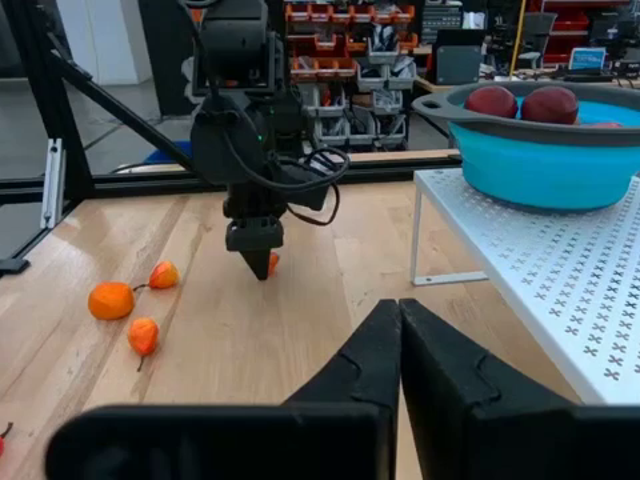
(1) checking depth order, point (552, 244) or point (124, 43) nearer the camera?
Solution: point (552, 244)
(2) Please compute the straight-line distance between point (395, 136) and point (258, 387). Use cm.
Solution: 225.3
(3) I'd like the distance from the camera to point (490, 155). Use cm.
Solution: 33.3
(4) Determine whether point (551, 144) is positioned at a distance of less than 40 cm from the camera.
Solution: yes
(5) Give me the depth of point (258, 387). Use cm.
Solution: 38.2
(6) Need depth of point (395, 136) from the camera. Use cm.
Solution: 245.9
